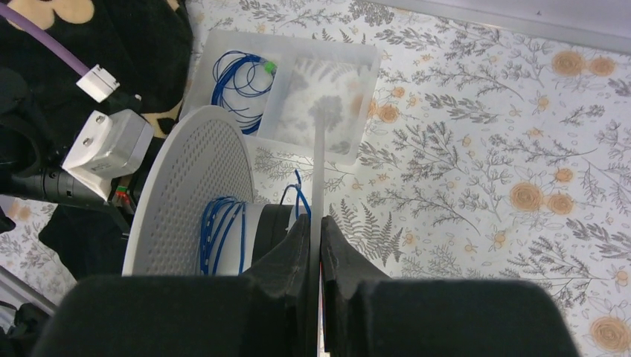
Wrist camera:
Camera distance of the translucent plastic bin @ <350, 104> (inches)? 20.3 in.
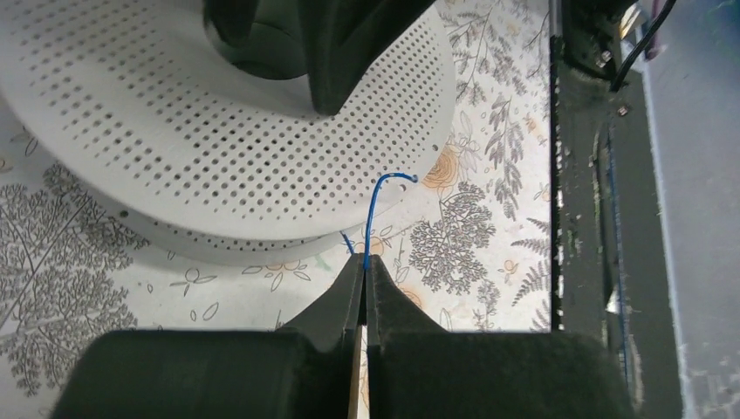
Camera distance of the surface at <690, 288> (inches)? 12.9 in.
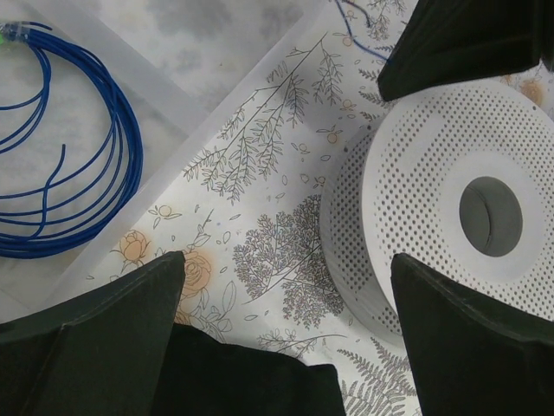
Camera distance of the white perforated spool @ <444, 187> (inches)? 9.2 in.
